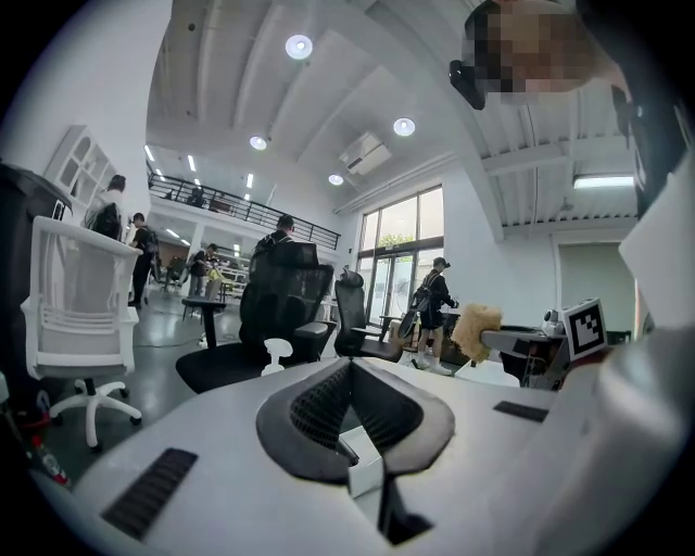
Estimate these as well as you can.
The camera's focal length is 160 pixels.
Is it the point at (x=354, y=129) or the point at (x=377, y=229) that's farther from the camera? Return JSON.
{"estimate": "point at (x=377, y=229)"}
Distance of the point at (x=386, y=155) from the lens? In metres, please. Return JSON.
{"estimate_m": 3.94}
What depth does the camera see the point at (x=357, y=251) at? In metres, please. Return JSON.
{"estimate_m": 5.89}
